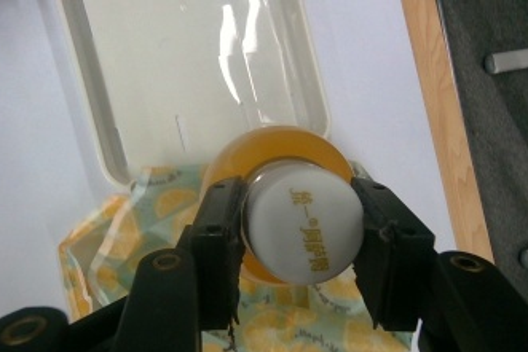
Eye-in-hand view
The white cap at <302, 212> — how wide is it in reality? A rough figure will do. The white cap at <302, 212> is roughly 3 centimeters across.
